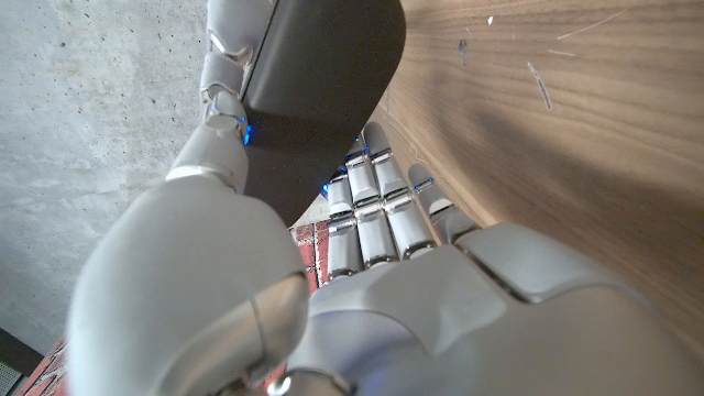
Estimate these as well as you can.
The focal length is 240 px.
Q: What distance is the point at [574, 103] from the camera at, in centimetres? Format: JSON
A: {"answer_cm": 15.0}
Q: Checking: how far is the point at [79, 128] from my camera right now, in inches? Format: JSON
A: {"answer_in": 25.8}
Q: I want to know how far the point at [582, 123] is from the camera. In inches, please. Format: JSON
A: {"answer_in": 5.8}
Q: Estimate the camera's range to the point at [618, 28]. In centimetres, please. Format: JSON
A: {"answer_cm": 12.4}
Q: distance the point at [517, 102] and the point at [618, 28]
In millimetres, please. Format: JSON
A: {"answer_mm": 69}
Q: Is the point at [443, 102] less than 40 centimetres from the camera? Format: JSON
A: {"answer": true}
